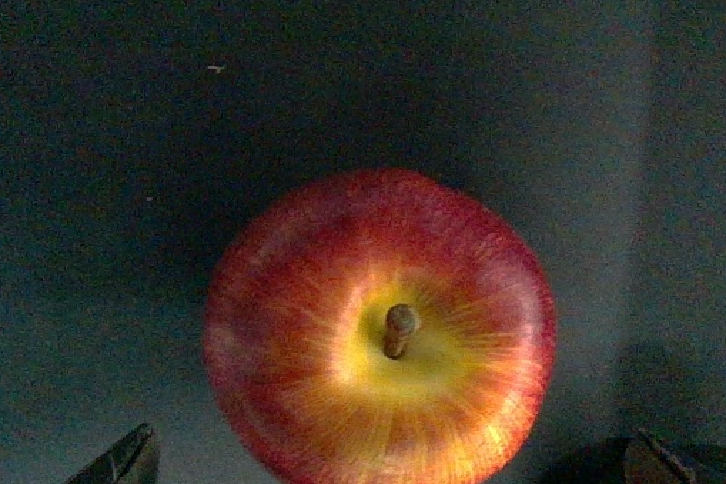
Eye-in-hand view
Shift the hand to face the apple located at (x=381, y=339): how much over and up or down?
Left: 1 mm / up: 11 mm.
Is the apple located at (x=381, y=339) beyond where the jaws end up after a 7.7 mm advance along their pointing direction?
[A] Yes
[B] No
A
